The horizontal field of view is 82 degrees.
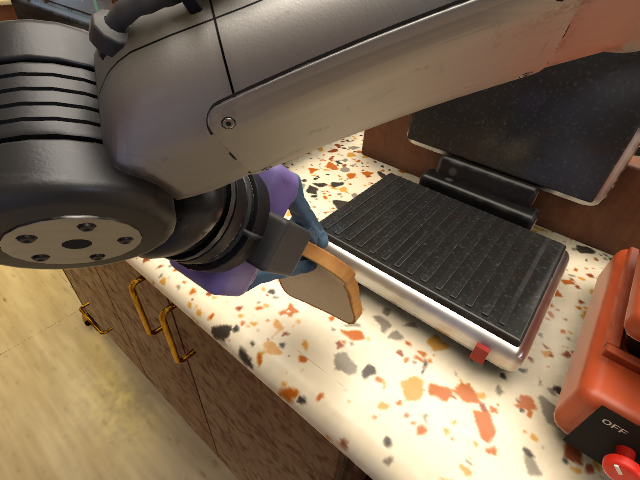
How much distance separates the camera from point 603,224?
1.798 feet

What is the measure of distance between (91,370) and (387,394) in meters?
1.41

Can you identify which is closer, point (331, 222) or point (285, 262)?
point (285, 262)

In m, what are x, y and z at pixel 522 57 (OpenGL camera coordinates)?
(0.063, 0.057, -0.114)

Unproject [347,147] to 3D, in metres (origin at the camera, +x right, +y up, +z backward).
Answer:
(0.060, 0.202, -0.802)

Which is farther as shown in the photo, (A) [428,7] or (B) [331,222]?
(B) [331,222]

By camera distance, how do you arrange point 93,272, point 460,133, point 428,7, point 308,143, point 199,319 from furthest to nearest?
point 93,272, point 460,133, point 199,319, point 308,143, point 428,7

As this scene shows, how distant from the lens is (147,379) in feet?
4.48

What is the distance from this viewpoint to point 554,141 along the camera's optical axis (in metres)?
0.48

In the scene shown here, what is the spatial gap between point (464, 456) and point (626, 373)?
15.9 centimetres

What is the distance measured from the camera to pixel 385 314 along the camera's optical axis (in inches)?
17.84

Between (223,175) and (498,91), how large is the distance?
0.50m

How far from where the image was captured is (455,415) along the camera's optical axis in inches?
14.22

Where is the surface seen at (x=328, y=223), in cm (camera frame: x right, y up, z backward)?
(1.1, 2.2, -49.3)

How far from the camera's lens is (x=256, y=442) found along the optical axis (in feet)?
2.33

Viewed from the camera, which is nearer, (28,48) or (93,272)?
(28,48)

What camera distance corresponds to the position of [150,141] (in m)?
0.11

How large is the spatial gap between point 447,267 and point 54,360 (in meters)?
1.57

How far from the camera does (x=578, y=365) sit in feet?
1.16

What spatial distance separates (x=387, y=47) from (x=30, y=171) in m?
0.10

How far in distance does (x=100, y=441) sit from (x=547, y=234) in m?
1.41

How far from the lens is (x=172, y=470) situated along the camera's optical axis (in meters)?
1.14

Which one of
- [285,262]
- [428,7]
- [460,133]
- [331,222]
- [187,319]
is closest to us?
[428,7]
